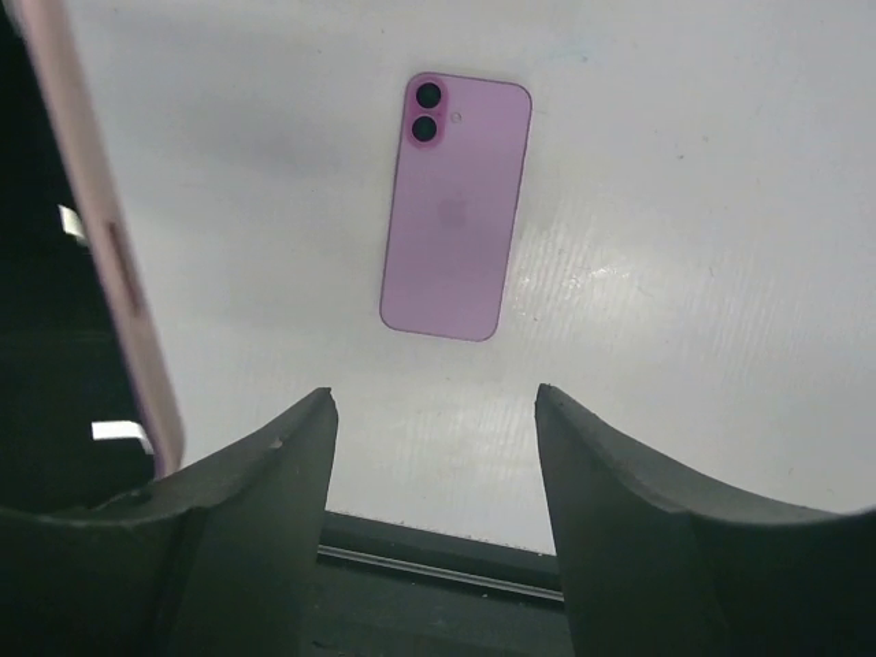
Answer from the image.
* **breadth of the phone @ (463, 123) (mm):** 70
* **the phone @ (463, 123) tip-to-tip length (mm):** 147
